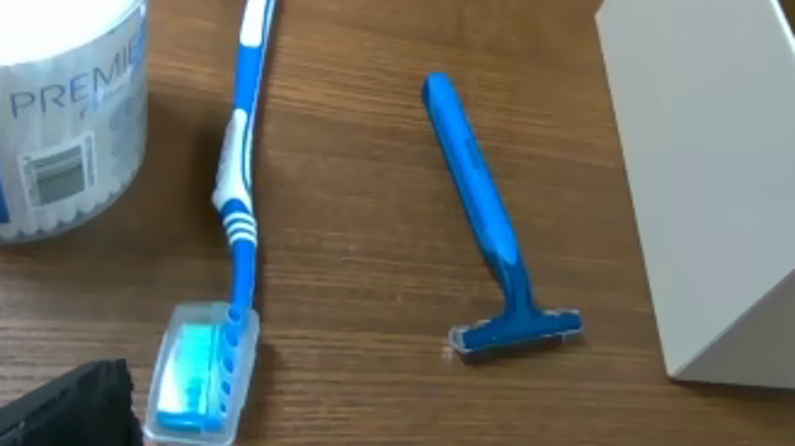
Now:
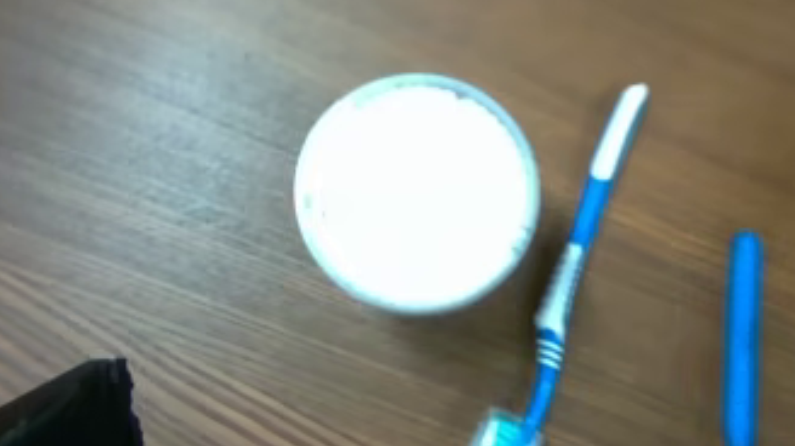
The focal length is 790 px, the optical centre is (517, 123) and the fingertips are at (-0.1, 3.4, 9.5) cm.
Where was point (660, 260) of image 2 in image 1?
[348, 124]
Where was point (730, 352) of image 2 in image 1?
[459, 171]
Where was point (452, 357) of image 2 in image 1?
[100, 282]
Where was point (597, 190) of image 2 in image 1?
[249, 55]
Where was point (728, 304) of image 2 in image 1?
[437, 128]
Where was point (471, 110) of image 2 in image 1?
out of view
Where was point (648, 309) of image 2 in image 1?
[350, 172]
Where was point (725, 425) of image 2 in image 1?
[487, 249]
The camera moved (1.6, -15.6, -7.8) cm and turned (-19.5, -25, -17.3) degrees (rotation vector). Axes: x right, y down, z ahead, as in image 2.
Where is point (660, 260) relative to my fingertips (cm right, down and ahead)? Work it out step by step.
Match in image 1: (348, 124)
Lens distortion: small
With the camera's turn undone = (348, 124) rotated by (19.5, 25, 17.3) degrees = (749, -157)
Parallax in y = -157 - 260 = -417 px
Pixels from centre = -157 - 123 = -280 px
Depth = (focal length * move down - pixels from centre * move ahead) / parallax = (790 * (-15.6) - (-280) * (-7.8)) / (-417) = (-12324 - 2184) / (-417) = -14508 / (-417) = 34.8 cm
Right of the camera = (x - centre x) * depth / focal length = (660 - 517) * 34.8 / 790 = 6.3 cm
Down from the camera = (y - centre y) * depth / focal length = (260 - 123) * 34.8 / 790 = 6.0 cm
Offset = (right, down, depth) - fingertips = (6.3, 6.0, 34.8) - (-0.1, 3.4, 9.5) = (6.4, 2.6, 25.3) cm
Would the fingertips close on that exact spot? no
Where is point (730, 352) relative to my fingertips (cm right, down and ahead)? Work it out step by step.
Match in image 1: (459, 171)
Lens distortion: small
With the camera's turn undone = (459, 171) rotated by (19.5, 25, 17.3) degrees = (851, -75)
Parallax in y = -75 - 352 = -427 px
Pixels from centre = -75 - 123 = -198 px
Depth = (focal length * move down - pixels from centre * move ahead) / parallax = (790 * (-15.6) - (-198) * (-7.8)) / (-427) = (-12324 - 1544.4) / (-427) = -13868.4 / (-427) = 32.5 cm
Right of the camera = (x - centre x) * depth / focal length = (730 - 517) * 32.5 / 790 = 8.8 cm
Down from the camera = (y - centre y) * depth / focal length = (352 - 123) * 32.5 / 790 = 9.4 cm
Offset = (right, down, depth) - fingertips = (8.8, 9.4, 32.5) - (-0.1, 3.4, 9.5) = (8.9, 6.0, 23.0) cm
Would the fingertips close on that exact spot? no
